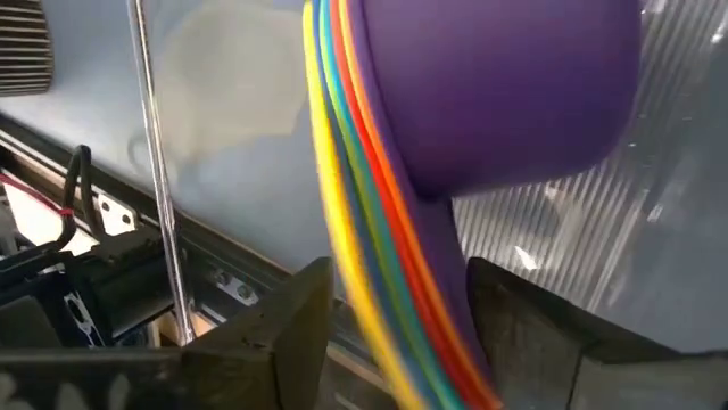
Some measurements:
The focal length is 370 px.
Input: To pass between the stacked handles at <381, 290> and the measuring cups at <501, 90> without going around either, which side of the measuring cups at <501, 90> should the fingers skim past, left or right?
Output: left
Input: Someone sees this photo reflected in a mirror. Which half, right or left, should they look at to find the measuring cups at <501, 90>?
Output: left
